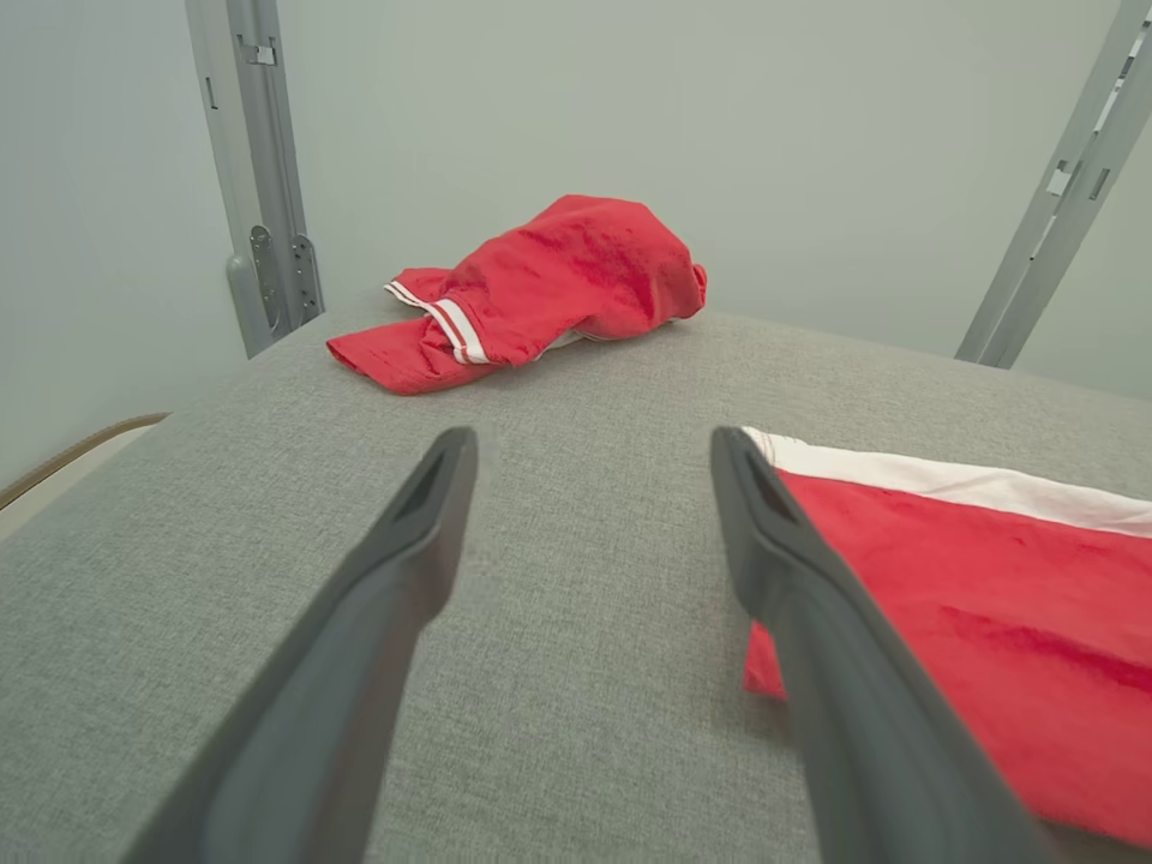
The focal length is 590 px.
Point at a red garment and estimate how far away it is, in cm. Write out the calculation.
Pixel: (589, 274)
Edge pixels: (328, 342), (682, 243)
Apparent span = sqrt((682 - 328)^2 + (342 - 243)^2) = 368 px
Actual span: about 23.9 cm
Depth = focal length * actual span / apparent span = 590 * 23.9 / 368 = 38.3 cm
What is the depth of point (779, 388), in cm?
38.1
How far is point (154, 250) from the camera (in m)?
0.64
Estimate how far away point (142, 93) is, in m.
0.59
